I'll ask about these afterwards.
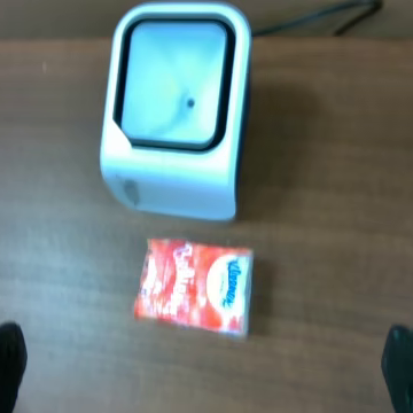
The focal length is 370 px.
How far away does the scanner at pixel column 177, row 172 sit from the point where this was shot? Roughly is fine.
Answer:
The picture puts the scanner at pixel column 177, row 172 at a depth of 23 centimetres.
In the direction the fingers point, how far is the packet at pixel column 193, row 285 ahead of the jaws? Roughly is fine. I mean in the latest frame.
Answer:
The remaining forward travel before the fingers are even with the packet at pixel column 193, row 285 is 12 centimetres.
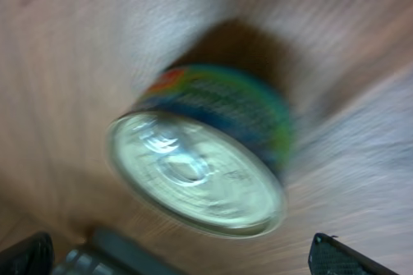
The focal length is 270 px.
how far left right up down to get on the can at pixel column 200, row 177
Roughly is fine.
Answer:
Relative to where the gripper currently aims, the can at pixel column 200, row 177 lies 1 centimetre to the right and 2 centimetres up.
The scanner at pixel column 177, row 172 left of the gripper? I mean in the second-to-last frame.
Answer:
Yes
